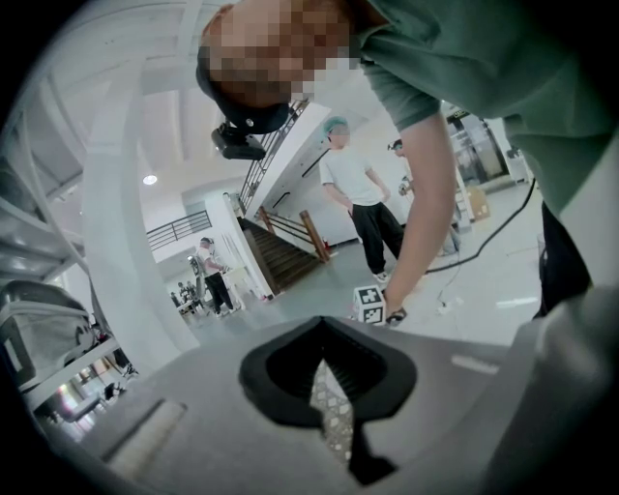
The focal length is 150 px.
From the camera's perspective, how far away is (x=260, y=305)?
8.418 feet

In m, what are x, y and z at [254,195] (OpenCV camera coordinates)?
(-2.310, -1.980, 5.263)

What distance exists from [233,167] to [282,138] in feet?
14.64

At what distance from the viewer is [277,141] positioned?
358.2 centimetres

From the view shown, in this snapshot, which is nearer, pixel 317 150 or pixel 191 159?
pixel 317 150

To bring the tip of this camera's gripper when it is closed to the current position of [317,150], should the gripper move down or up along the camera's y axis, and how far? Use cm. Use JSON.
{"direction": "up", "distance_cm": 279.6}

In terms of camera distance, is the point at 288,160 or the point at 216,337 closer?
the point at 216,337

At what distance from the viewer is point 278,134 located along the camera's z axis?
11.272 feet

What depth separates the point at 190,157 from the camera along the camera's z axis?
4.81 m

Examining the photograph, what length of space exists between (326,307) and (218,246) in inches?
168.81

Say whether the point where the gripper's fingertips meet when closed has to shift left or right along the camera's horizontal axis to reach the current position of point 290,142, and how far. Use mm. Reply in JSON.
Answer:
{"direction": "left", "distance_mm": 589}

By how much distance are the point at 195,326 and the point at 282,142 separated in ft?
16.20

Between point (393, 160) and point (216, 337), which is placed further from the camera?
point (393, 160)

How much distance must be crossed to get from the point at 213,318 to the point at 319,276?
102.67 inches

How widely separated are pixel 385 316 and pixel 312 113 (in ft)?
11.78

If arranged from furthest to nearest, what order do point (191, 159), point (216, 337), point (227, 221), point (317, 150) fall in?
point (191, 159)
point (317, 150)
point (227, 221)
point (216, 337)

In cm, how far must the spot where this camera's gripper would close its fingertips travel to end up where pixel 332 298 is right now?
190.6

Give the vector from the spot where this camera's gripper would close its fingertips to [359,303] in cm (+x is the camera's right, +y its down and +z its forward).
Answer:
(10.6, 9.0, 23.4)

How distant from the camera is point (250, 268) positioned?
2434 mm

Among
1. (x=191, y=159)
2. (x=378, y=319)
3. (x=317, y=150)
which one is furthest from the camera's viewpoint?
(x=191, y=159)

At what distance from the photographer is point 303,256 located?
374.5cm

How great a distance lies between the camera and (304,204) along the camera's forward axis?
5.59 meters

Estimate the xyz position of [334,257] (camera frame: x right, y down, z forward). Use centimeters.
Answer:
(56.4, 31.8, 404.5)

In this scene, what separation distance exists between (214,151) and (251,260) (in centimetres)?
672.6

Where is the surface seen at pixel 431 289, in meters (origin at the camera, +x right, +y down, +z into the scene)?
(1.439, 0.530, 1.454)

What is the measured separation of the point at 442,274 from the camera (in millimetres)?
1585

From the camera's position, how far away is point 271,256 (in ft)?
12.45
